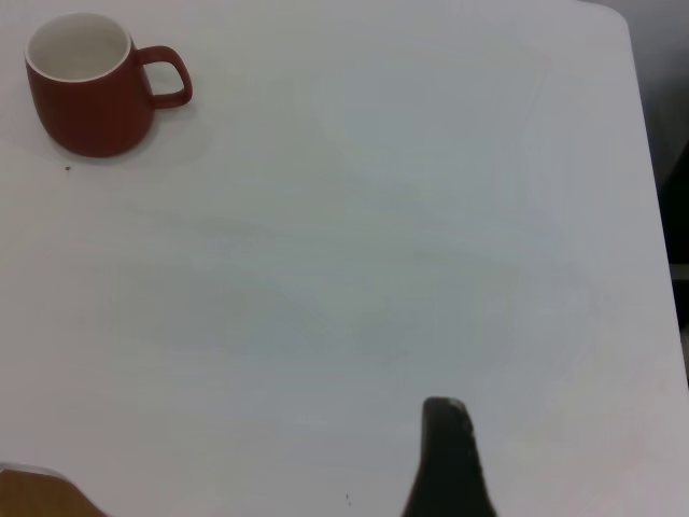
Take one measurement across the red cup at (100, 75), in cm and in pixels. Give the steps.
Actual size ≈ 10.1 cm
Edges: (43, 125), (135, 46)
Apparent size = √((135 - 43)² + (125 - 46)²) = 121 px
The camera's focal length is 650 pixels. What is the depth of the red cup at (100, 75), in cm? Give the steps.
Distance from the camera = focal length × actual size / apparent size = 650 × 10.1 / 121 = 54.3 cm
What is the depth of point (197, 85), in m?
0.620
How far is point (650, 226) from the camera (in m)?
0.575
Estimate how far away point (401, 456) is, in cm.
45.9
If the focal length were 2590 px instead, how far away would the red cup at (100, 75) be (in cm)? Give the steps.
Distance from the camera = focal length × actual size / apparent size = 2590 × 10.1 / 121 = 216.2 cm
